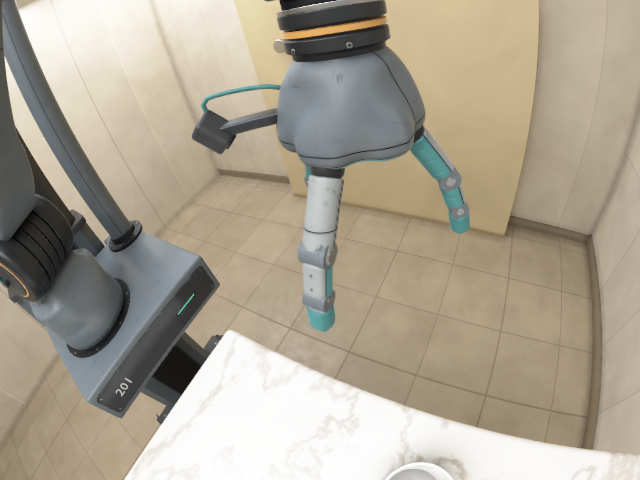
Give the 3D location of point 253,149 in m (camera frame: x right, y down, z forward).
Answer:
(-0.487, -0.663, 2.123)

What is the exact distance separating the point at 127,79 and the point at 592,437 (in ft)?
10.032

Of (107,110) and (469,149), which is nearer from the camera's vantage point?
(469,149)

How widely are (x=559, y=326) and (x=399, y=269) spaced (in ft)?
2.776

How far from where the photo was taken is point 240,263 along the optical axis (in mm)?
1719

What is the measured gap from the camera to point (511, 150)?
3.644 ft

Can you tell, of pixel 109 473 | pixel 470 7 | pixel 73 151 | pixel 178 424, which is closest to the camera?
pixel 178 424

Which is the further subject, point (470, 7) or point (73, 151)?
point (470, 7)

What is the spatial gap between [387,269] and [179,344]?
1029 millimetres

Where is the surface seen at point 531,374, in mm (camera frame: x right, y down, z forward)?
(856, 545, 937)

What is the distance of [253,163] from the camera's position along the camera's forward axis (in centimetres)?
223.8

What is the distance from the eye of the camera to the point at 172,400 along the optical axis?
2.618 ft

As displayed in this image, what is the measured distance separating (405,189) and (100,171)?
74.67 inches

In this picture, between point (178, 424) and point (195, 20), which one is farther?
point (195, 20)

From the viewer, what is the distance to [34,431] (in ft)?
3.364

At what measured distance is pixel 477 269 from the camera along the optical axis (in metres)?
1.358

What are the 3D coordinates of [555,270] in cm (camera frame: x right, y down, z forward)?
(120.6, 15.6, 122.5)

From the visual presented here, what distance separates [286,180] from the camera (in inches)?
86.01

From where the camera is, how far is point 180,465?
0.296m

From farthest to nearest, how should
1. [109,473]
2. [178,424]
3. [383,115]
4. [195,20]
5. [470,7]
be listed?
[195,20] → [109,473] → [470,7] → [178,424] → [383,115]

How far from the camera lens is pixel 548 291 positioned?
3.815ft

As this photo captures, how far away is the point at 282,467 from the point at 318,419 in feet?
0.250

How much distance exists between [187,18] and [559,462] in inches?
94.72
